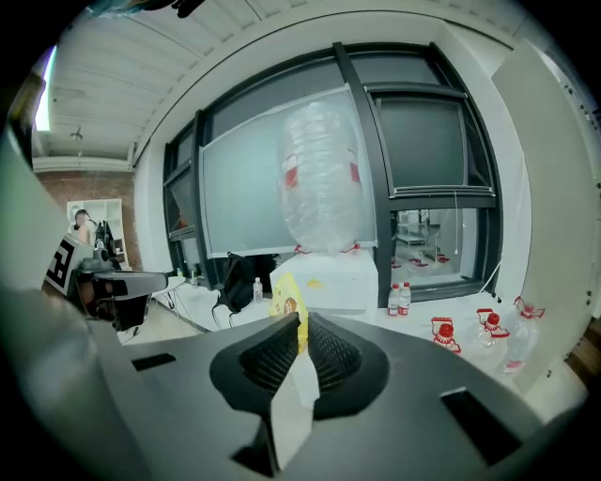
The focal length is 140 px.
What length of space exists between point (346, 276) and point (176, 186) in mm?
2463

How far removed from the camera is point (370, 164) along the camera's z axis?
799 mm

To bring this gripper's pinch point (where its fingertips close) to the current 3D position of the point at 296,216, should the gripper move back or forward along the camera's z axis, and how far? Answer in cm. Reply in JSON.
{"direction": "forward", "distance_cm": 28.3}

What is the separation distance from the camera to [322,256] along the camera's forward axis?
0.457m

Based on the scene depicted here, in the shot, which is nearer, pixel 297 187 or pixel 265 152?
pixel 297 187

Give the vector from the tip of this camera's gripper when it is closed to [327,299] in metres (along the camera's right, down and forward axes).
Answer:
(0.073, 0.106, 0.267)

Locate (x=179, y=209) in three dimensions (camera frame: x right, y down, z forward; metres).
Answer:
(-1.719, -0.456, 1.585)

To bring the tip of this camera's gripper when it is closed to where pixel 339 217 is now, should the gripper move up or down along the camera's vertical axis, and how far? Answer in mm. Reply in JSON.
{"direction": "up", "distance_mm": 116}

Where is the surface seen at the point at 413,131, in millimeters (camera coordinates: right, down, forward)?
(790, -793, 705)

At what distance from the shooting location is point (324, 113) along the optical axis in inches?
13.42

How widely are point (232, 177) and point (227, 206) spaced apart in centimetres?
29.1

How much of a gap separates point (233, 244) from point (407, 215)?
1.577 m

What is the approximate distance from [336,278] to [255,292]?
0.995m

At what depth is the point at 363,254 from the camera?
1.588 feet

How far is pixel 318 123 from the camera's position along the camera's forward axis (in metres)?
0.348

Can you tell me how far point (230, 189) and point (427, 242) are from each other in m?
1.963

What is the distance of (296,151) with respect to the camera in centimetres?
38.8

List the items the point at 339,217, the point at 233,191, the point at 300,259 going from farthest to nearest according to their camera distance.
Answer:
the point at 233,191, the point at 300,259, the point at 339,217

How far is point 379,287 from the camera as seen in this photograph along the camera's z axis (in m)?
0.878

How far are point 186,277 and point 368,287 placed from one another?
2320mm

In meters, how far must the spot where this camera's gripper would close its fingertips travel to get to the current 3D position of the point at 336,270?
0.283

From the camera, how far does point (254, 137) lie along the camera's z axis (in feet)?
3.641

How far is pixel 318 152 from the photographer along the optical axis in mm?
362

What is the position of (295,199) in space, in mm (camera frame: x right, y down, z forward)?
(-22, -119, 391)

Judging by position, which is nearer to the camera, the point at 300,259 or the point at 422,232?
the point at 300,259

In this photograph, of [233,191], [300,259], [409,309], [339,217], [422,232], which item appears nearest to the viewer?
[339,217]
